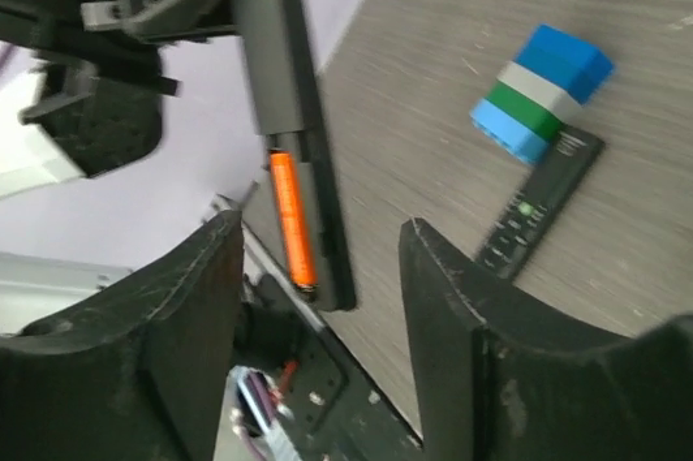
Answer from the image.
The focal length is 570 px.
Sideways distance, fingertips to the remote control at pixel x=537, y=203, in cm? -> 15.9 cm to the right.
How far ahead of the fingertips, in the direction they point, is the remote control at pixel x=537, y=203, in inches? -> 6.5 in.
